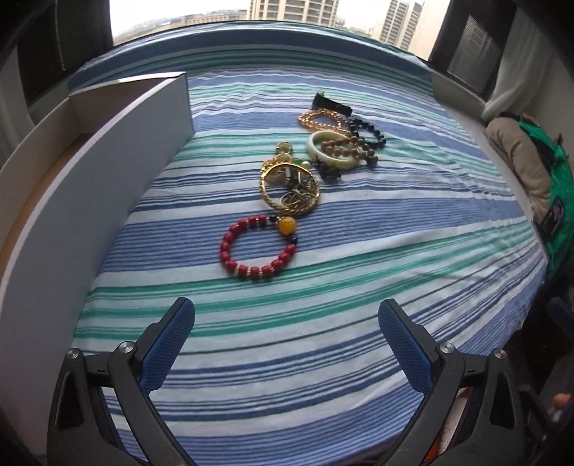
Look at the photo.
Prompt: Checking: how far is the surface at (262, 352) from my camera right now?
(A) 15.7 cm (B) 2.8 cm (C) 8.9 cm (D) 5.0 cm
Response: A

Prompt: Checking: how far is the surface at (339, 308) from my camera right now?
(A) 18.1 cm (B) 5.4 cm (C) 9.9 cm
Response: A

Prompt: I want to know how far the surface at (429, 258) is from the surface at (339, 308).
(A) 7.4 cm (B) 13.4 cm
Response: B

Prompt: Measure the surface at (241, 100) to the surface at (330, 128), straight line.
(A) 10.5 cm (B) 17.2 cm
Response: B

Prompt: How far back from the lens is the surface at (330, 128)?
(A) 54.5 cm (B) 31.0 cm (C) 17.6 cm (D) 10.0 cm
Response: B

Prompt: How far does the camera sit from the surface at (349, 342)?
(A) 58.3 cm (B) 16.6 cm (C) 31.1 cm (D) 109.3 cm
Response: B

